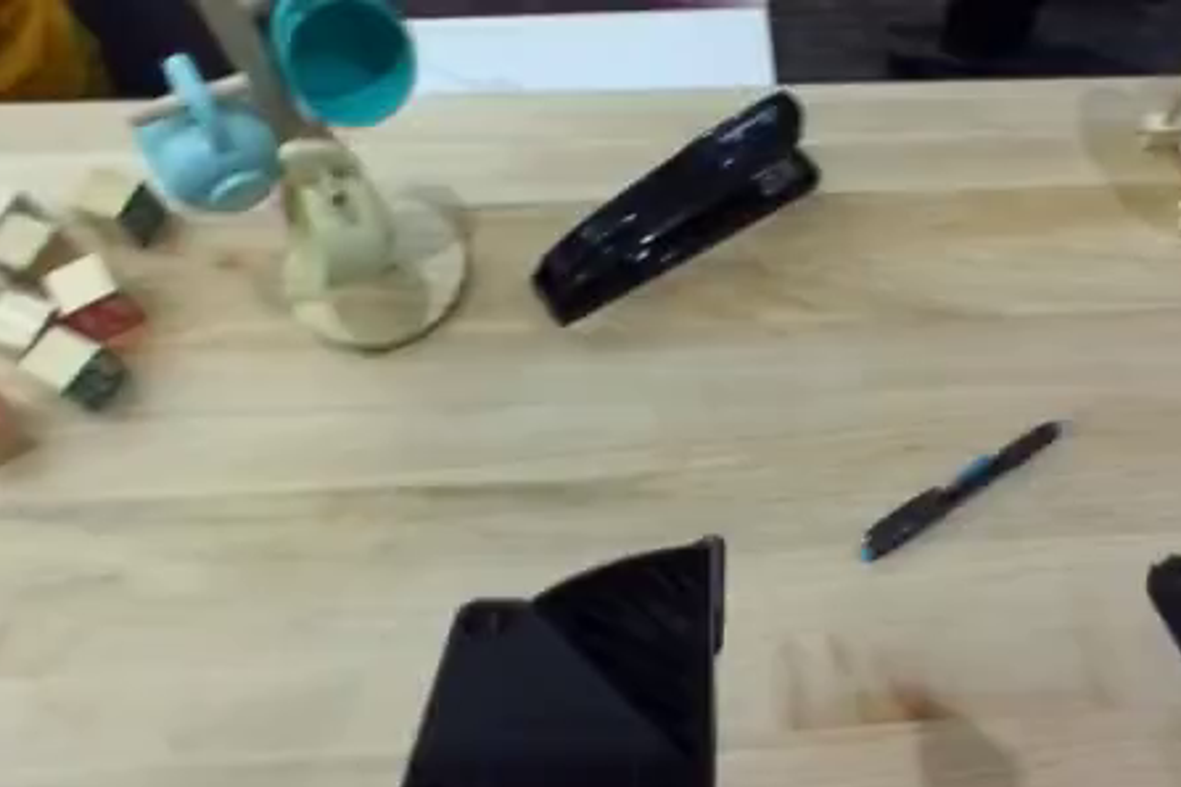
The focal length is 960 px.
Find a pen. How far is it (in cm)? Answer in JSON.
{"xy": [931, 505], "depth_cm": 49.9}
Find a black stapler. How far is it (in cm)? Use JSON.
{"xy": [730, 180], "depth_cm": 53.7}
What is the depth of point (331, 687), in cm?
46.7
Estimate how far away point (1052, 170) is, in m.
0.582
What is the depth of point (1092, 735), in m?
0.468
